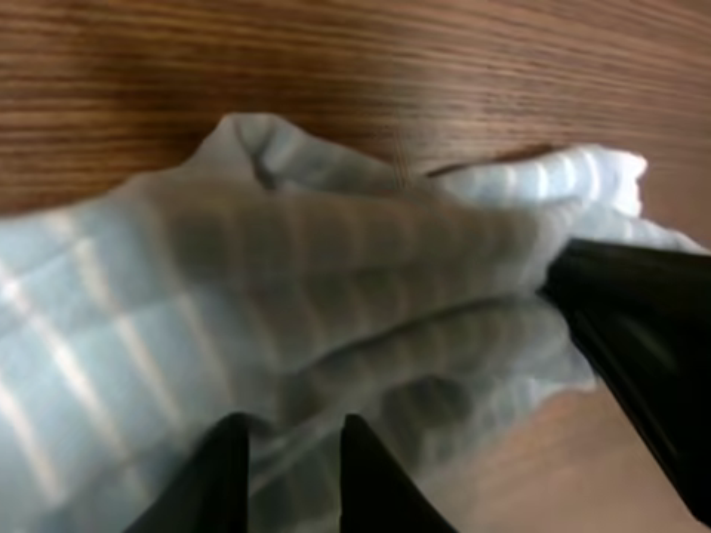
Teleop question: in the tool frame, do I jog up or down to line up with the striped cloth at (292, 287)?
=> up
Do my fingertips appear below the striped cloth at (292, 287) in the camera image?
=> yes
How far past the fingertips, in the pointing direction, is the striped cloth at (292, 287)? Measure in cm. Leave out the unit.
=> 2.1
